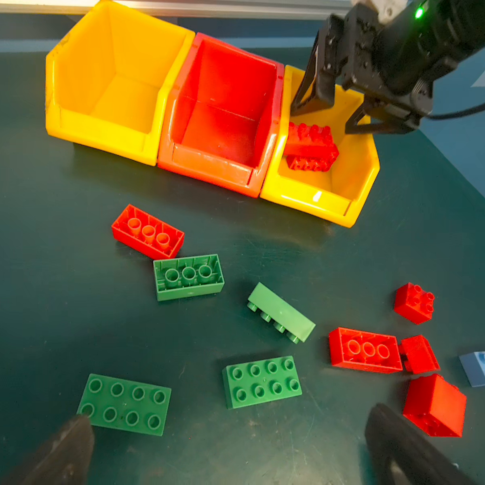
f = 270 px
Image-space vertical direction needed to move the green brick at (123, 405) onto the end yellow bin at (114, 63): up or down?
up

Would a robot that picked up the end yellow bin at (114, 63) and carried it to the green brick at (123, 405) need to move it farther from the camera or closer to the camera?
closer

Tell me if the green brick at (123, 405) is on the left or right side of the fingertips as seen in the image.
left

Should the robot shift its gripper right or left to close the space between the gripper and the end yellow bin at (114, 63)?
left

